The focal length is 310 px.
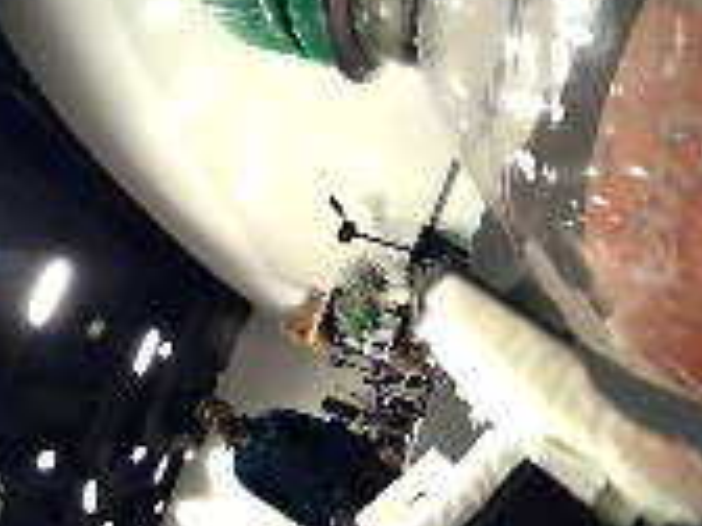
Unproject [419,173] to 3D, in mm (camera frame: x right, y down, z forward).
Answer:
(234, -305, 1068)

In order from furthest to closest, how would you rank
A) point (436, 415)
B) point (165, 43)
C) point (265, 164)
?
1. point (265, 164)
2. point (165, 43)
3. point (436, 415)

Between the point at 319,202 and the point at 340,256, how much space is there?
0.569m

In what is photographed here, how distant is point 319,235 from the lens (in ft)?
6.111

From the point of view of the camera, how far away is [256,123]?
117.0 centimetres

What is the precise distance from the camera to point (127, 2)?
784mm

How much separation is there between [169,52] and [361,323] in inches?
56.91

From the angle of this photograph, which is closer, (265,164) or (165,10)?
(165,10)

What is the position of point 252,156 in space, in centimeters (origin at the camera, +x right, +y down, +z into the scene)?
(-44.9, -47.1, 139.5)

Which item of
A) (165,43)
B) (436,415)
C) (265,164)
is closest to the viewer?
(436,415)

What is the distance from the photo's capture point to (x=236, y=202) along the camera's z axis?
6.317ft

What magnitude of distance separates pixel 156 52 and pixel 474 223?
1.406m

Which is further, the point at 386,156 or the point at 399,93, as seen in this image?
the point at 386,156

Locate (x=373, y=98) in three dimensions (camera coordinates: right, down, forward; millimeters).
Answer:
(61, -468, 854)

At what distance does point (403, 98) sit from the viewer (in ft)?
2.664

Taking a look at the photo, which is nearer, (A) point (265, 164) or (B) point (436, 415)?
(B) point (436, 415)

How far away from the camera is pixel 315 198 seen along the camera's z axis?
1510 millimetres

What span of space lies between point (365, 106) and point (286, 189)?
759 mm

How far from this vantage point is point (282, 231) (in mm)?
2045

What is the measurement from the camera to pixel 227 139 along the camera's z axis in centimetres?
135.6

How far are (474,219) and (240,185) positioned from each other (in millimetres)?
1232

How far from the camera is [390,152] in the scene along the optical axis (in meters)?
1.032

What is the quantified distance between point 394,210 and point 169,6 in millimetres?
1129
